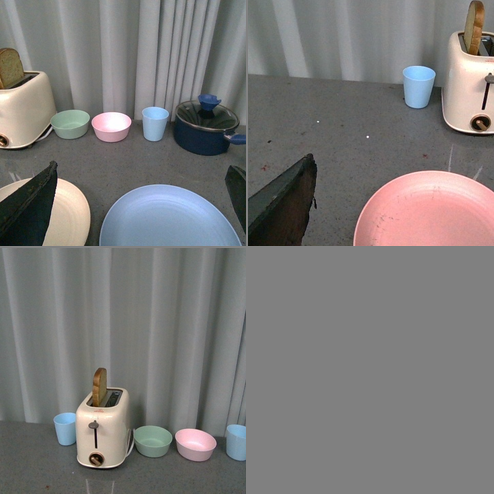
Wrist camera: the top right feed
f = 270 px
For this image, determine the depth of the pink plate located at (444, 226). 393 mm
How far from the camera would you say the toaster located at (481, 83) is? 498 mm
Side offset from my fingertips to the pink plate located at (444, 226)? right: 52 mm
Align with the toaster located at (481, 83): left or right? right
